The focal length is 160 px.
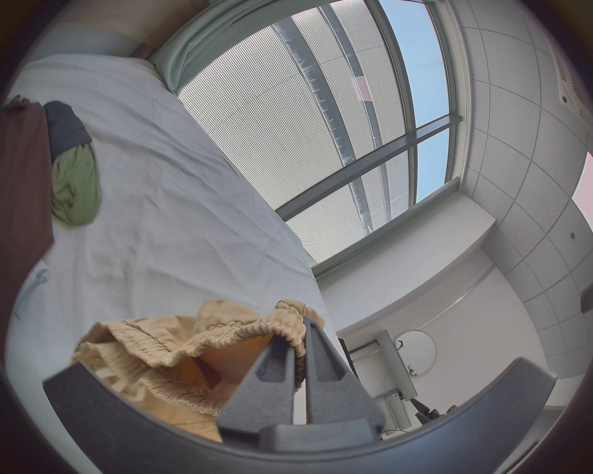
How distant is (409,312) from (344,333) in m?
1.043

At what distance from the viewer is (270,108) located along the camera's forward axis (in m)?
0.927

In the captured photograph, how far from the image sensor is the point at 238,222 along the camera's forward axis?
0.650 m

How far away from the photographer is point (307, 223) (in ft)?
5.451

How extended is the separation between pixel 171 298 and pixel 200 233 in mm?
209

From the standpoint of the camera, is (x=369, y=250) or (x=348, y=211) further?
(x=369, y=250)

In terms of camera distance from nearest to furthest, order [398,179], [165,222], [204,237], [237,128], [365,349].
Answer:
[165,222] → [204,237] → [237,128] → [398,179] → [365,349]

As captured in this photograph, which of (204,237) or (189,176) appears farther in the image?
(189,176)

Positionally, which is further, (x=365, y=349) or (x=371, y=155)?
(x=365, y=349)

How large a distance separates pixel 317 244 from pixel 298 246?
481 mm

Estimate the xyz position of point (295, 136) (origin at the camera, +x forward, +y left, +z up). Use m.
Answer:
(1.131, 0.007, 0.791)

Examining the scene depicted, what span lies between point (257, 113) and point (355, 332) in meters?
2.870

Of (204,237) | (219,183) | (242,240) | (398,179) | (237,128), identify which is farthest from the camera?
(398,179)

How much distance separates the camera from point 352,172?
138.6cm

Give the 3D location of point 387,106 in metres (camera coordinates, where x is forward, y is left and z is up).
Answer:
(1.093, -0.843, 1.213)

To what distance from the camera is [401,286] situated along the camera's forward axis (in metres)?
1.664

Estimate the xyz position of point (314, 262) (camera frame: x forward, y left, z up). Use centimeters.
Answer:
(214.9, -24.0, -34.1)

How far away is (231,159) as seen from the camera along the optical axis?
1.091m

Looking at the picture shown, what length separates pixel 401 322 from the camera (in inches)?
76.36

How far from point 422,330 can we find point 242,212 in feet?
8.998

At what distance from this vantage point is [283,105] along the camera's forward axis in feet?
3.077

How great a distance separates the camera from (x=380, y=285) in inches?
70.03

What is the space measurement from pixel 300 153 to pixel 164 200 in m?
1.168
